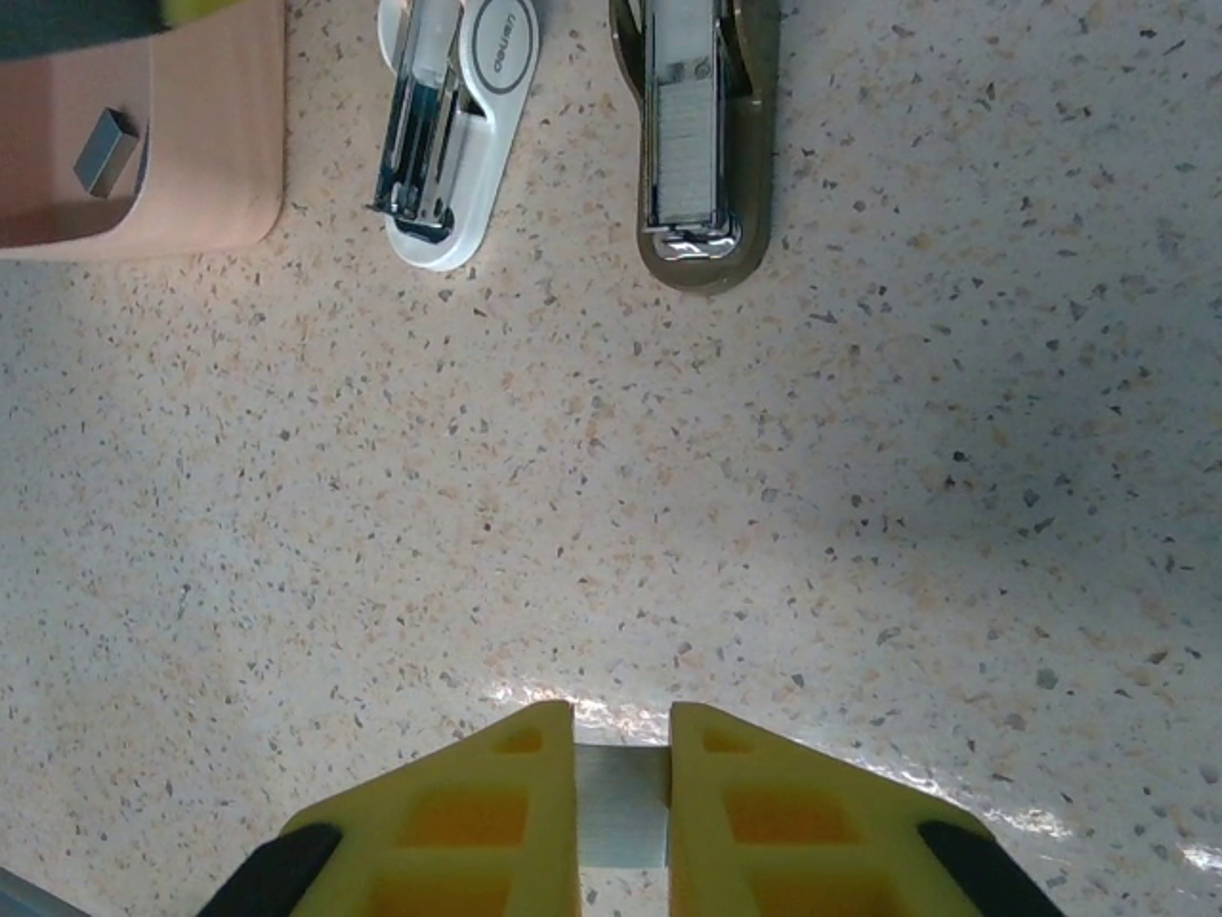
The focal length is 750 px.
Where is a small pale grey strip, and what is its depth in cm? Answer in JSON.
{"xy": [619, 812], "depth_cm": 8.7}
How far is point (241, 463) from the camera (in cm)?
23.2
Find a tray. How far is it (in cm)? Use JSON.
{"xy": [210, 132], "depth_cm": 18.8}
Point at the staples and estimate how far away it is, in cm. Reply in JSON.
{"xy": [107, 151], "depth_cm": 24.1}
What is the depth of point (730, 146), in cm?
14.7
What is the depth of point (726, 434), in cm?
16.3
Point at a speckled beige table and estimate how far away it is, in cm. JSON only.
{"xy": [804, 499], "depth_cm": 15.6}
